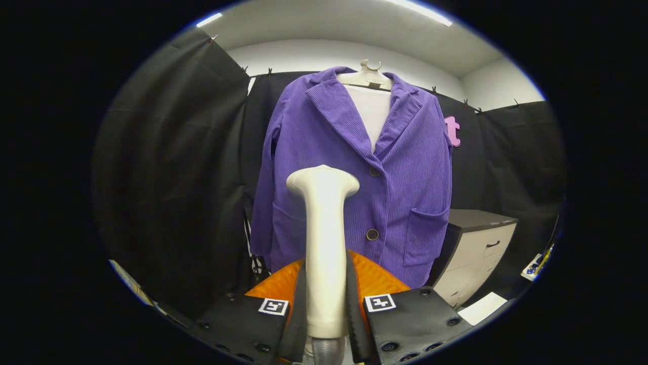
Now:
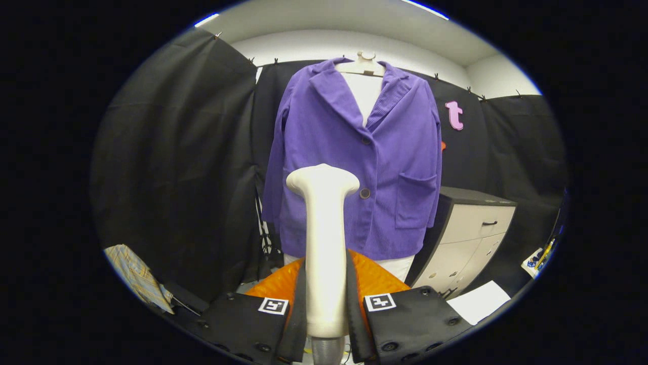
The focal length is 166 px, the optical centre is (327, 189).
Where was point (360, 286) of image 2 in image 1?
on the gripper
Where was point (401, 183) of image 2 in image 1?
[412, 220]
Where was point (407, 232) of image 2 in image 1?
[415, 268]
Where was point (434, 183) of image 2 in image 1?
[446, 216]
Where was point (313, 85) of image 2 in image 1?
[311, 99]
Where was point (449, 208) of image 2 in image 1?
[457, 237]
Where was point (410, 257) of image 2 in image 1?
hidden
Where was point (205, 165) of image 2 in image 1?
[190, 184]
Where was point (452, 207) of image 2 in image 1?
[460, 236]
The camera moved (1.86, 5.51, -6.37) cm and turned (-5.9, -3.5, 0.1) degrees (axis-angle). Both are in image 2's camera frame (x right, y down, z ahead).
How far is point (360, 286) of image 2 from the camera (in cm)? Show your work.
Same point in image 1: it moves with the camera, so can't triangulate
Estimated depth ≈ 8.1 cm
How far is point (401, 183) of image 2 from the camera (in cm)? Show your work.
Same point in image 1: (412, 220)
Lens distortion: too large to triangulate
Estimated depth ≈ 35.5 cm
